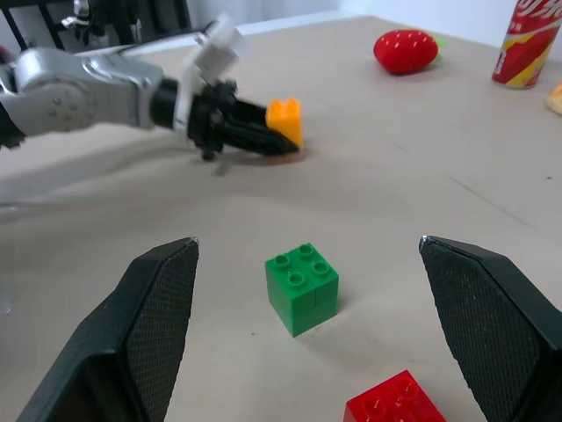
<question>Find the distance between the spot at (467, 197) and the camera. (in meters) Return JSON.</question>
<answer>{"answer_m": 0.285}</answer>
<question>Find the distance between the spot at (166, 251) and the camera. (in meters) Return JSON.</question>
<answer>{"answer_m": 0.083}</answer>
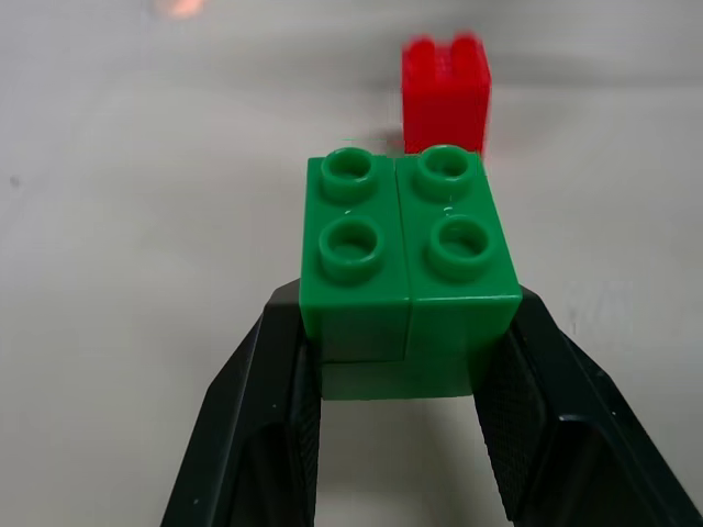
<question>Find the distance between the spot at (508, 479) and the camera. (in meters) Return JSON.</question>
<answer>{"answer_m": 0.070}</answer>
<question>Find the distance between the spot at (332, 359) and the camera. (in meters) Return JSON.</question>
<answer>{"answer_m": 0.076}</answer>
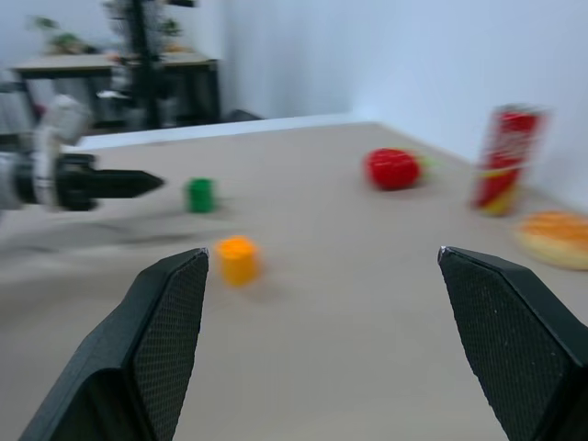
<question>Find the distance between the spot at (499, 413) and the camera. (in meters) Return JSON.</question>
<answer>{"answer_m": 0.074}</answer>
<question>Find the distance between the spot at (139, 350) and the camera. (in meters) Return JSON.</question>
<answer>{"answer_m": 0.060}</answer>
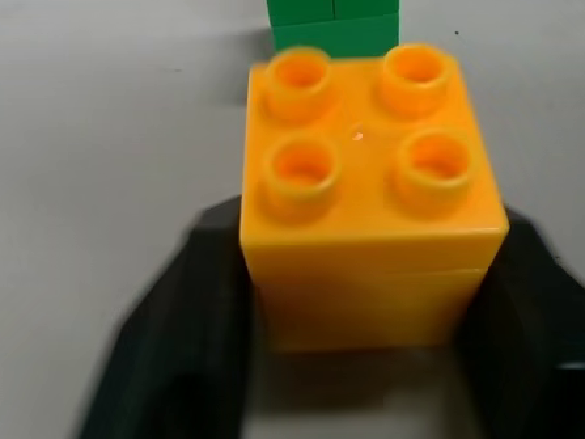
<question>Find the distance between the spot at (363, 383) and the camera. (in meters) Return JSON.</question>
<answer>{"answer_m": 0.082}</answer>
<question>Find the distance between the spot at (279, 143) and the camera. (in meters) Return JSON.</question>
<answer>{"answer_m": 0.068}</answer>
